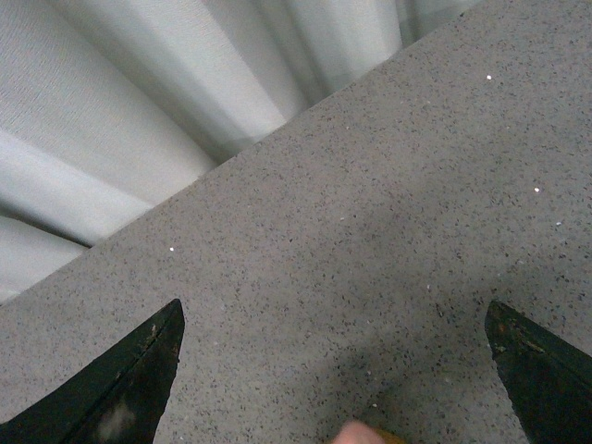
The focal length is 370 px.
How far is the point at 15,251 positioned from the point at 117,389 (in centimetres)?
36.4

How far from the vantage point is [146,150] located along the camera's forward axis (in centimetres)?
31.9

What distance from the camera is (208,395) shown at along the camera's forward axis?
285 millimetres

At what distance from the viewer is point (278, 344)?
278 mm

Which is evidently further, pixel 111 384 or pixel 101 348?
pixel 101 348

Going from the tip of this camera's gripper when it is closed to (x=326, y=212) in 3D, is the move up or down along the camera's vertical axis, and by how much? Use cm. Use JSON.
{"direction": "up", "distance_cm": 3.4}

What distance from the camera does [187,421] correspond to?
285 mm

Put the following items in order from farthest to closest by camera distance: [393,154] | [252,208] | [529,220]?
[252,208], [393,154], [529,220]

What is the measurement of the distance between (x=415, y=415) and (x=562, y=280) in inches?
4.89

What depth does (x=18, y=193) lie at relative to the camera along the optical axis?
0.33 m

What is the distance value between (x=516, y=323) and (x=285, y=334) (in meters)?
0.21

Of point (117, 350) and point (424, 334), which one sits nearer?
point (117, 350)

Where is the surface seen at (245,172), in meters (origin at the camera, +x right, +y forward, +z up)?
(-0.048, 0.345, 0.051)

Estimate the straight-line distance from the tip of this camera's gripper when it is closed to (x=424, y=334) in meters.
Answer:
0.17

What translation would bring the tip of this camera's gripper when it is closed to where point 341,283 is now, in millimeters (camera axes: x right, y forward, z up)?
(26, 176, -20)

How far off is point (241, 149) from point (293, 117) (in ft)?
0.22

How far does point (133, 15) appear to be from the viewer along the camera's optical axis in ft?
0.81

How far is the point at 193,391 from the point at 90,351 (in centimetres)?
12.5

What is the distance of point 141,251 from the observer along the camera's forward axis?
0.36 meters

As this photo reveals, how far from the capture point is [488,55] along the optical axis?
0.967ft

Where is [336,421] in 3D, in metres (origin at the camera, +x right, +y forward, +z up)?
(0.027, 0.246, -0.131)

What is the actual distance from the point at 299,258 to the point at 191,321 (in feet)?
0.35

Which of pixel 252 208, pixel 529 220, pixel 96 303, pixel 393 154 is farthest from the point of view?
pixel 96 303

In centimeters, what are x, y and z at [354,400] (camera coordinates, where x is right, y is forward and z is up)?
(3.9, 24.6, -11.7)

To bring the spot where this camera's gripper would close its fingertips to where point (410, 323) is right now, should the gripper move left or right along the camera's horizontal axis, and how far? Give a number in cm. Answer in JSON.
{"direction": "right", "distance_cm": 6.9}

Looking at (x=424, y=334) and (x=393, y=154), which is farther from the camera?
(x=393, y=154)

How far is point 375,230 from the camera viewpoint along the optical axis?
0.28 metres
